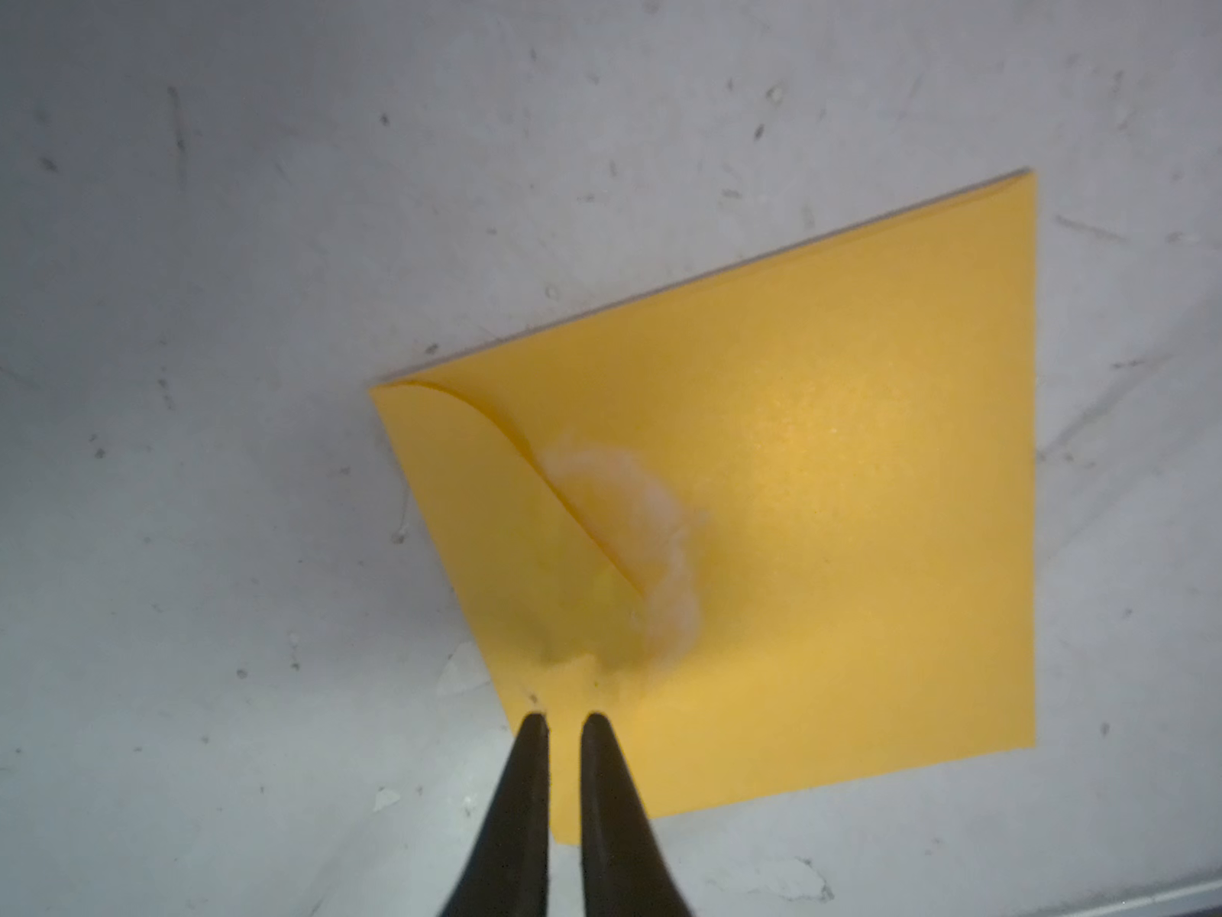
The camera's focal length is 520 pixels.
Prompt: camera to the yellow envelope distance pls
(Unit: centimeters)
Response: approximately 9.5 cm

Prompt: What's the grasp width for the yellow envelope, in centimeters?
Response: approximately 11.0 cm

